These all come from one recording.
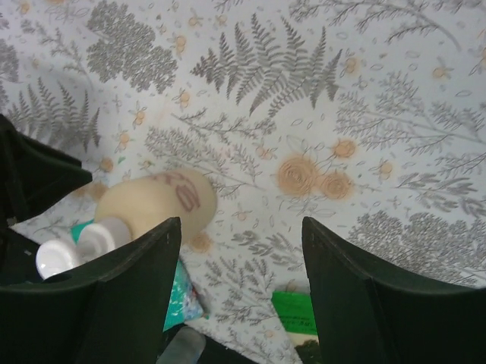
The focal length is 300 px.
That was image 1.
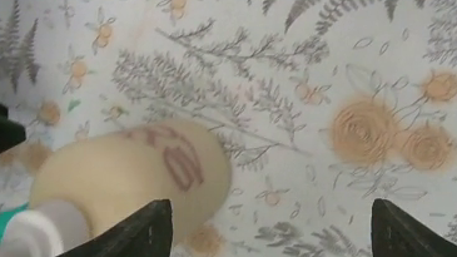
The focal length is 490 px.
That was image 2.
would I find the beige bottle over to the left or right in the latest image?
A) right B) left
B) left
